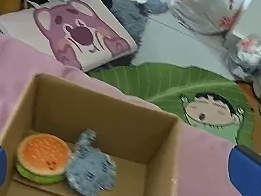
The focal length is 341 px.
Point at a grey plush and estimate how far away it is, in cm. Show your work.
Pixel: (91, 165)
Edge pixels: (74, 145), (102, 191)
Apparent size = √((102 - 74)² + (191 - 145)²) = 54 px
True size ≈ 5.4 cm
Distance from the camera = focal length · true size / apparent size = 341 · 5.4 / 54 = 34.1 cm
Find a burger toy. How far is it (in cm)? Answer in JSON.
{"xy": [44, 156], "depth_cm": 30.5}
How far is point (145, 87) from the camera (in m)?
1.050
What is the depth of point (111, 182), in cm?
33.3
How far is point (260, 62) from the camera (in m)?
1.128
